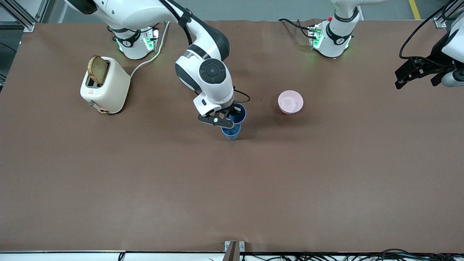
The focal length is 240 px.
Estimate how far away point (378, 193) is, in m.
1.027
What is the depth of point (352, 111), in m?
1.168
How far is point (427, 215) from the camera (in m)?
0.989
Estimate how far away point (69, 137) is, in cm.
114.8
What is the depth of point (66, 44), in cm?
134.0
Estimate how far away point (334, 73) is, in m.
1.243
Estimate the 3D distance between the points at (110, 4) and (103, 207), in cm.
81.7
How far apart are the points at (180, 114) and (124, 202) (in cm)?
46.9
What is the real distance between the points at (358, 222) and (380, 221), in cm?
8.6
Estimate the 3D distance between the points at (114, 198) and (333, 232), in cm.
93.7
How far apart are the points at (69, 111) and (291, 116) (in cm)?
110.4
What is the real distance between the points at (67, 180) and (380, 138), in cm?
144.3
